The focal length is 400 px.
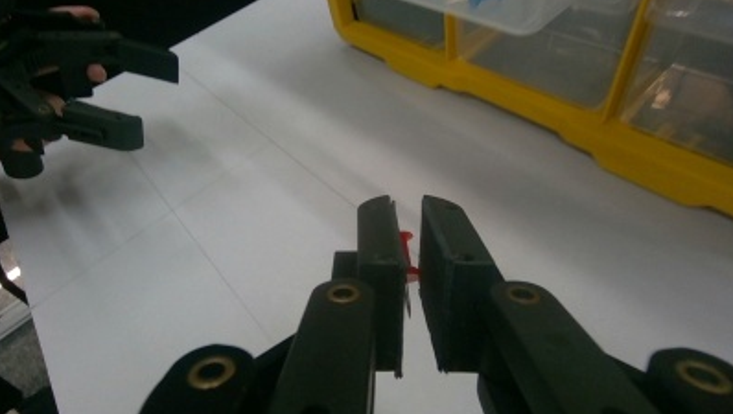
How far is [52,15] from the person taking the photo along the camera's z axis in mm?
278

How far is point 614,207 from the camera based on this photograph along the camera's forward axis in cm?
22.7

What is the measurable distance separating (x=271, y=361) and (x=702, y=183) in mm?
233

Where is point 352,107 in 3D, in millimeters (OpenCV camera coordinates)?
(-11, -82, 331)

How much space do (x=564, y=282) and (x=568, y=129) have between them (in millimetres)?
99

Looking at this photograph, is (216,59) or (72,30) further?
(216,59)

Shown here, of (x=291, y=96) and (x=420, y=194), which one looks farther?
(x=291, y=96)

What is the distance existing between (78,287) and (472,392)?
0.259 m

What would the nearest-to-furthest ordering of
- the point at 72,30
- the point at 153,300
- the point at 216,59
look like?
the point at 153,300, the point at 72,30, the point at 216,59

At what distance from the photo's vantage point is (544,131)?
0.896 ft

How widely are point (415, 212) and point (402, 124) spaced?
86mm

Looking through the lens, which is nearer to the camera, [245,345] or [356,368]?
[356,368]

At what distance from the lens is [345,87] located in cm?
35.1

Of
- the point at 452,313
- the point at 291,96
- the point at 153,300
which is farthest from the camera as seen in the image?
the point at 291,96

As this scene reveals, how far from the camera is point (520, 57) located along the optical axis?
10.33 inches

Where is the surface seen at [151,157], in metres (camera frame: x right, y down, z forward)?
(-0.183, -0.042, 0.341)

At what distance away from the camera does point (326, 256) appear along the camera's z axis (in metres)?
0.246

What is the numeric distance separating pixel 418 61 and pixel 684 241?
21.3 cm

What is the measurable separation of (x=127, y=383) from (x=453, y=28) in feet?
1.012

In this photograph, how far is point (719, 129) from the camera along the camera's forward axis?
0.640ft

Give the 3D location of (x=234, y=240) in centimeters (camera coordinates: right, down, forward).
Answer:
(-8.8, 2.2, 26.8)

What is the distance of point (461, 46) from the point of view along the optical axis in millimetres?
296

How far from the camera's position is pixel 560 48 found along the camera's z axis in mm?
236
